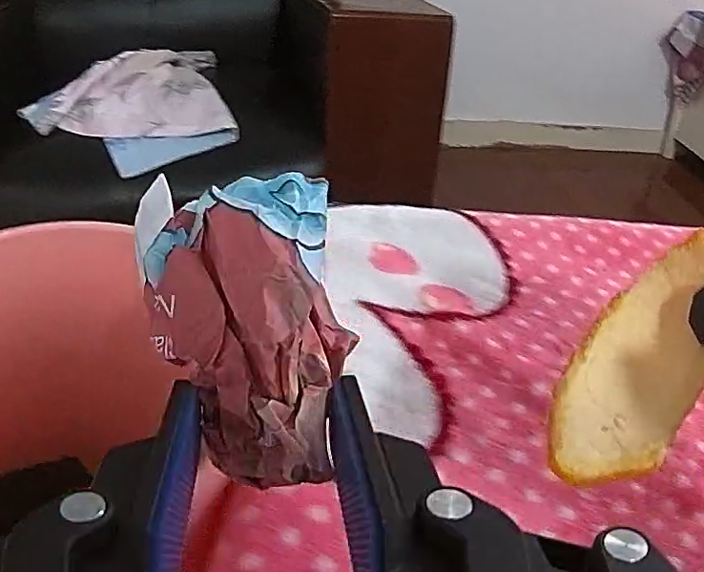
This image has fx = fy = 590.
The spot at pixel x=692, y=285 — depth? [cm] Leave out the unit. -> 15.2
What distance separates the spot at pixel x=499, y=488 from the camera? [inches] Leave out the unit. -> 9.6
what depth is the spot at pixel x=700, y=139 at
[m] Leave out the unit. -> 1.681
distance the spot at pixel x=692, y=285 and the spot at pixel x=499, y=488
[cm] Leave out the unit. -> 13.2
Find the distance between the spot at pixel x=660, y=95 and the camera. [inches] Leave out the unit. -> 68.8
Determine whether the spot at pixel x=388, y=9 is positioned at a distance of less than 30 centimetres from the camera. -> no
